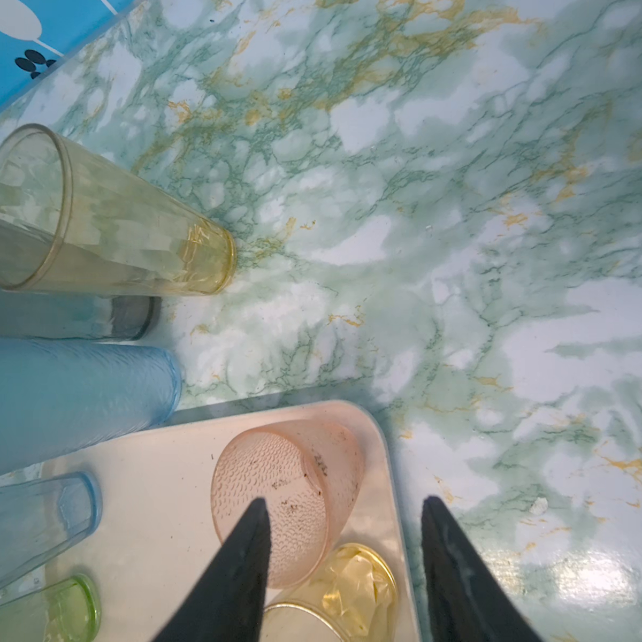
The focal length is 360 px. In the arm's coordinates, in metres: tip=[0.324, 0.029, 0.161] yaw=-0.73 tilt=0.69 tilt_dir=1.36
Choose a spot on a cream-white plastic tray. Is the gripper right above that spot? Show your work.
Cream-white plastic tray: pixel (145, 556)
Spot straight below the gripper: (428, 421)
Error right in the picture ≈ -0.256 m
Error up in the picture ≈ -0.126 m
Picture right, in the arm's axes = (cos(yaw), sin(yaw)) = (cos(-0.73), sin(-0.73)) = (0.745, -0.667)
Picture up, in the arm's axes = (-sin(yaw), cos(yaw)) = (0.667, 0.745)
Move = error right × picture right + error up × picture up = -0.256 × (0.745, -0.667) + (-0.126) × (0.667, 0.745) = (-0.275, 0.077) m
Target = tip + move = (0.324, 0.029) + (-0.275, 0.077) = (0.049, 0.106) m
Length of the move = √((-0.275)² + 0.077²) = 0.286 m
Lined up (within 0.02 m)? 0.286 ≥ 0.02, so no
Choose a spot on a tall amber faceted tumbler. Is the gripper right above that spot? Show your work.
Tall amber faceted tumbler: pixel (77, 228)
Spot straight below the gripper: (428, 421)
Error right in the picture ≈ -0.155 m
Error up in the picture ≈ 0.101 m
Picture right, in the arm's axes = (cos(yaw), sin(yaw)) = (cos(-0.73), sin(-0.73)) = (0.745, -0.667)
Picture up, in the arm's axes = (-sin(yaw), cos(yaw)) = (0.667, 0.745)
Move = error right × picture right + error up × picture up = -0.155 × (0.745, -0.667) + 0.101 × (0.667, 0.745) = (-0.048, 0.179) m
Target = tip + move = (0.324, 0.029) + (-0.048, 0.179) = (0.276, 0.208) m
Length of the move = √((-0.048)² + 0.179²) = 0.185 m
Lined up (within 0.02 m)? 0.185 ≥ 0.02, so no
